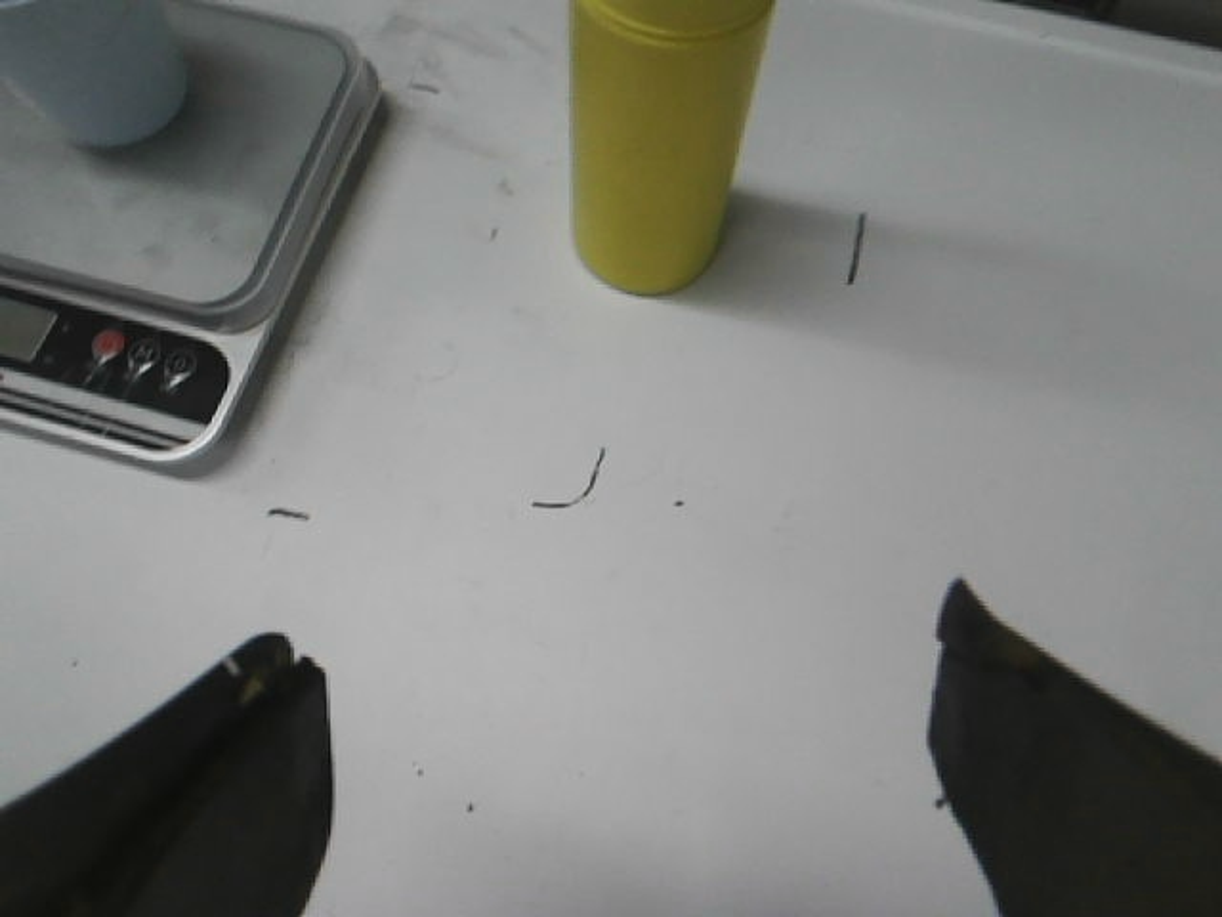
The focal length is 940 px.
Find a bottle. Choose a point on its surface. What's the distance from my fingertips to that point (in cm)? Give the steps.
Where the fingertips would meet: pixel (629, 694), depth ~ 11.7 cm
Bottle: pixel (663, 67), depth ~ 27.7 cm
Ahead = object depth - fingertip depth = 27.7 - 11.7 = 16.0 cm
Right of the fingertips ~ 1.4 cm
Down from the fingertips ~ -14.0 cm
Distance = sqrt(ahead**2 + right**2 + down**2) = sqrt(16.0**2 + 1.4**2 + (-14.0)**2) = 21.3 cm
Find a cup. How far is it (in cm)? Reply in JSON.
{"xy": [100, 65], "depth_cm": 32.8}
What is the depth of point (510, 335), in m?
0.389
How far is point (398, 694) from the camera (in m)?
0.333
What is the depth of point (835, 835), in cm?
32.0
